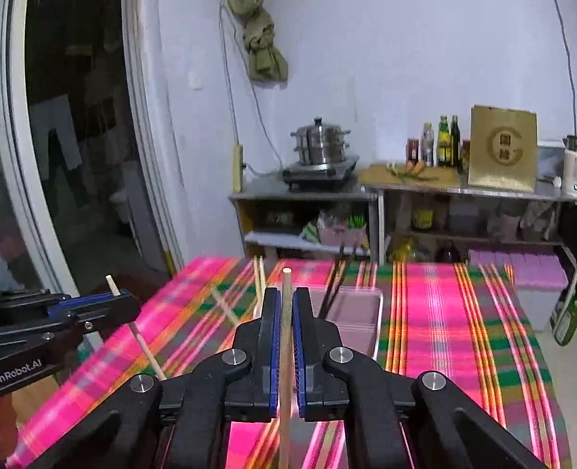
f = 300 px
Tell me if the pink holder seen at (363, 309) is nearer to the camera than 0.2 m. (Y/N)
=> N.
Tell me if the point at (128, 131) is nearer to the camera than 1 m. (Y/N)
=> N.
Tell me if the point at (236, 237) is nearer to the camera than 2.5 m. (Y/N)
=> Y.
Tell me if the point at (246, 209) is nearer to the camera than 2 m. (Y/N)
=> Y.
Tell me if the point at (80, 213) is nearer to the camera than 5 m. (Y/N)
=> Y.
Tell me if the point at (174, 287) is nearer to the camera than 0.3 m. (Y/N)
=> N.
